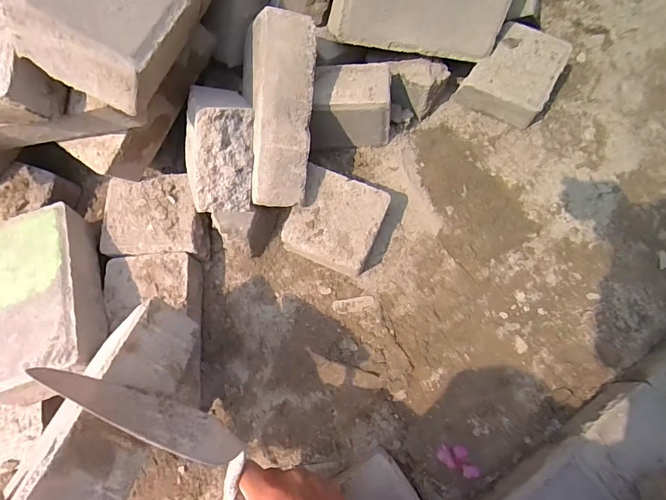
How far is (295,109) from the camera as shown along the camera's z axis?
1.525 feet

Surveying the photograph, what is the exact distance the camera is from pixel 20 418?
478mm

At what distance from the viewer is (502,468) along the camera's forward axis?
46.4 centimetres

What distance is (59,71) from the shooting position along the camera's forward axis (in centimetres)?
35.9

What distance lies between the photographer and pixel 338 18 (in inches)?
18.86

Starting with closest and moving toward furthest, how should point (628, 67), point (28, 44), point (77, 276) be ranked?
1. point (28, 44)
2. point (77, 276)
3. point (628, 67)

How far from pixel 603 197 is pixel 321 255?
37.8 cm

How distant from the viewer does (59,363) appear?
0.410 meters

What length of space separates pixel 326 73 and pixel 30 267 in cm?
40.6

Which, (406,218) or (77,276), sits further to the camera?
(406,218)

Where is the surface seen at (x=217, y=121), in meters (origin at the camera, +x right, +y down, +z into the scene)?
(-0.121, -0.134, 0.434)

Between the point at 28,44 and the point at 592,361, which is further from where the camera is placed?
the point at 592,361

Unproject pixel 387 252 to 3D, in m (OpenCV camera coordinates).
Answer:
(0.073, 0.003, 0.553)

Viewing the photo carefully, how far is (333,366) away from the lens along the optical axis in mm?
519

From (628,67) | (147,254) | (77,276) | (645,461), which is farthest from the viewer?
(628,67)

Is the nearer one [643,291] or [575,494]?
[575,494]

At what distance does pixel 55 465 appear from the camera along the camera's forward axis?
0.278 meters

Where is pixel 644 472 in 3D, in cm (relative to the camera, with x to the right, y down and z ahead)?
(29.6, 21.2, 39.5)

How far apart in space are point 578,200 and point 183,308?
52.4 cm

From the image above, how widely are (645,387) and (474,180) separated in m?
0.305

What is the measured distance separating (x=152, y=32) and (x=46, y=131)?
7.82 inches

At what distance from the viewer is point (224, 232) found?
1.726 ft

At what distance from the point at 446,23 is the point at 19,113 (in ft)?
1.548
